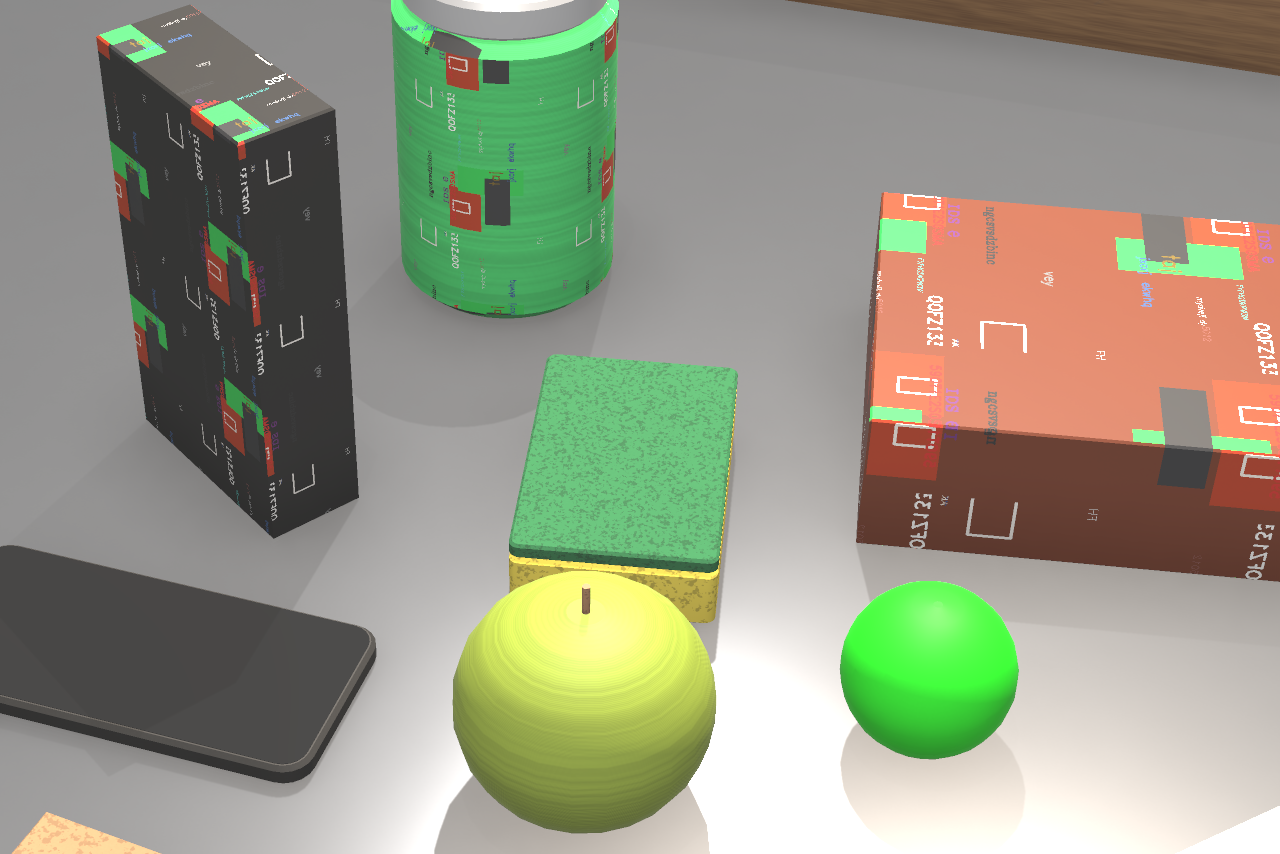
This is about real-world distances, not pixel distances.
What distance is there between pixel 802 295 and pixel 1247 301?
7.24 inches

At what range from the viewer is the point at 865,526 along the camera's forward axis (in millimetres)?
840

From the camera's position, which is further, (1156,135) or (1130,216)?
(1156,135)

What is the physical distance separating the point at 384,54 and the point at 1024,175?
1.000ft

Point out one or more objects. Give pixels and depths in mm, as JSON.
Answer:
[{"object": "ball", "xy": [929, 670], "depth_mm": 728}]

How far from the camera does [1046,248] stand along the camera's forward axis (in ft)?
2.940

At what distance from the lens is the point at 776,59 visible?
1.117 metres

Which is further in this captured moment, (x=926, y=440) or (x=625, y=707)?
(x=926, y=440)

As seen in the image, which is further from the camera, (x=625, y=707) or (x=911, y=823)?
(x=911, y=823)

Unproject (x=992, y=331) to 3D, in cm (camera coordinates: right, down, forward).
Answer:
(12.7, -3.5, 85.3)

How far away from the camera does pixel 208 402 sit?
83.6 centimetres

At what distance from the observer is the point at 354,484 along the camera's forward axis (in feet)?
2.796

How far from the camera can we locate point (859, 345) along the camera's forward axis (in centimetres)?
94.0

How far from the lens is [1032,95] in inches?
43.21

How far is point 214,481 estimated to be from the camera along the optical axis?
861 millimetres

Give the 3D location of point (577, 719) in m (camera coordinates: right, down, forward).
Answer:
(-0.018, 0.085, 0.688)

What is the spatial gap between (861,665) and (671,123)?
39.6 centimetres

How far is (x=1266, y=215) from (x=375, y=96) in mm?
401
